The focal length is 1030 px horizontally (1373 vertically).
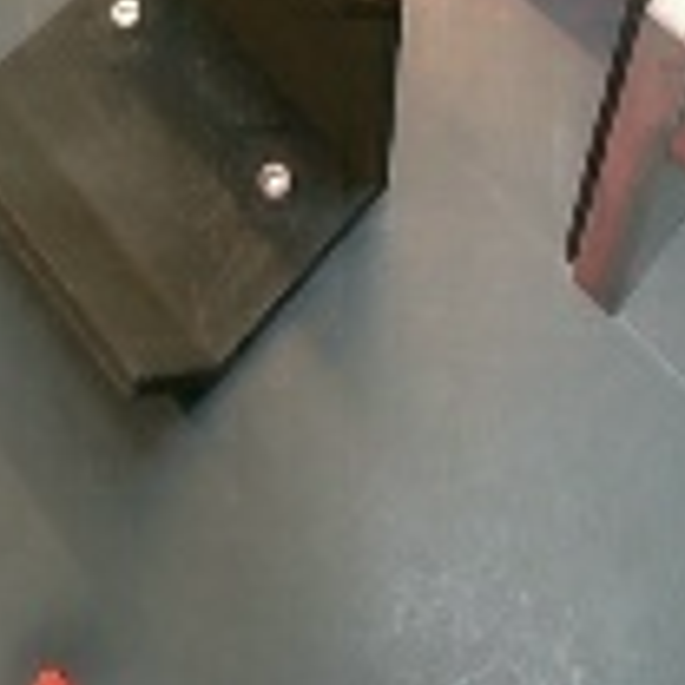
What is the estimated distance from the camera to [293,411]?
12.35 inches

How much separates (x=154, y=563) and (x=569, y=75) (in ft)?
0.623

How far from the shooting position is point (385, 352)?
0.321 m

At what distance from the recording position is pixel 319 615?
29.2 cm

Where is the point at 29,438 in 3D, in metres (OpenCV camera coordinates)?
(-0.093, 0.021, 0.308)

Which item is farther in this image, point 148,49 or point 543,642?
point 148,49

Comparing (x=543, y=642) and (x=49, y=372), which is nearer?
(x=543, y=642)

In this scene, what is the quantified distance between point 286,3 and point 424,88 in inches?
2.54

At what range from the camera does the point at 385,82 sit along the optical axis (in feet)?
0.992

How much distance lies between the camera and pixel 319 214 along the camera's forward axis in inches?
13.01

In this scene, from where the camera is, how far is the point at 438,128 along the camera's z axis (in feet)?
1.155

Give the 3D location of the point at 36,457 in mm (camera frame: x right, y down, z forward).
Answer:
(-90, 25, 306)

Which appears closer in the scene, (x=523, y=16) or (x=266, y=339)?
(x=266, y=339)

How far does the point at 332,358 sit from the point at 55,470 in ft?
0.282

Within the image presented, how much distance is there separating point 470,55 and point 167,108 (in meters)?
0.109

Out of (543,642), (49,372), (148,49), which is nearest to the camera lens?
(543,642)

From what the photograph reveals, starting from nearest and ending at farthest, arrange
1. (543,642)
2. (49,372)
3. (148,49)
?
(543,642) → (49,372) → (148,49)

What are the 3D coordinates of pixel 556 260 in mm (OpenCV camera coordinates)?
(69, -21, 334)

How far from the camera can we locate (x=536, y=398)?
31.7 cm

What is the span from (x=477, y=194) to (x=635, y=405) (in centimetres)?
7.2

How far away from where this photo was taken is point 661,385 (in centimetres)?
32.0

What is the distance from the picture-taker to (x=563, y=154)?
0.350m

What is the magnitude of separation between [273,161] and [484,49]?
8.6 centimetres
